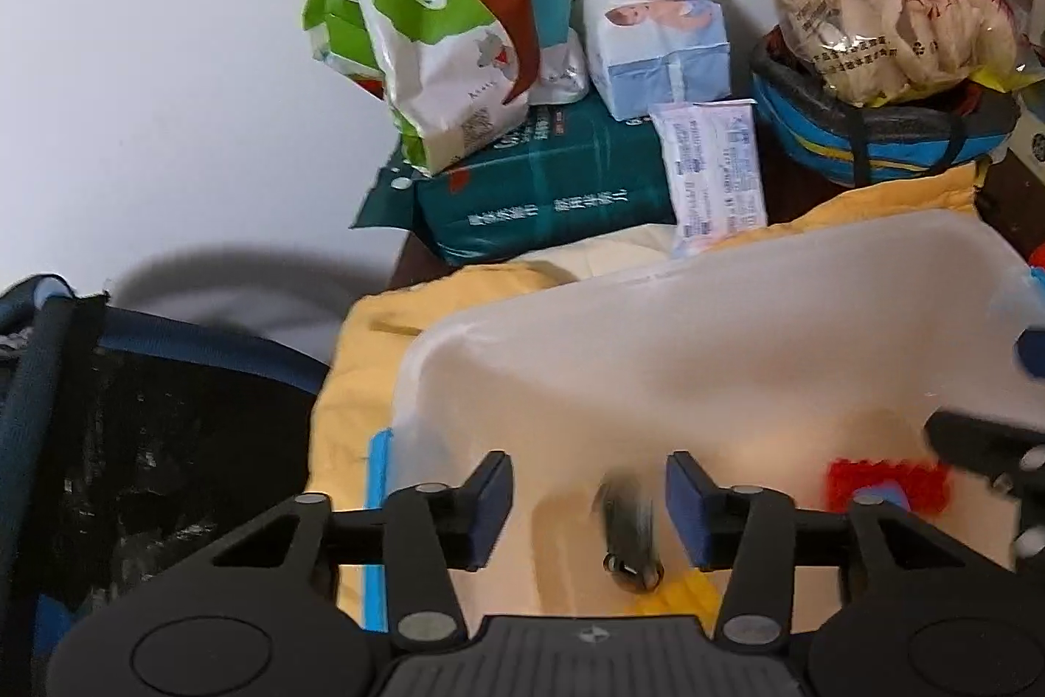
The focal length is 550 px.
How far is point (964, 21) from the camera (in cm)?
30.3
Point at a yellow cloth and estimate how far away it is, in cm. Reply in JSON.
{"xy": [352, 376], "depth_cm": 39.4}
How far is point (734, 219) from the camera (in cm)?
39.8
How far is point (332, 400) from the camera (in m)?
0.384
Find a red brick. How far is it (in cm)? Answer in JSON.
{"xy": [882, 473], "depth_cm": 24.6}
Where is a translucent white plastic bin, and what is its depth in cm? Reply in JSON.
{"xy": [736, 288], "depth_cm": 22.0}
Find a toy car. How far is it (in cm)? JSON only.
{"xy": [627, 535], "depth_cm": 27.7}
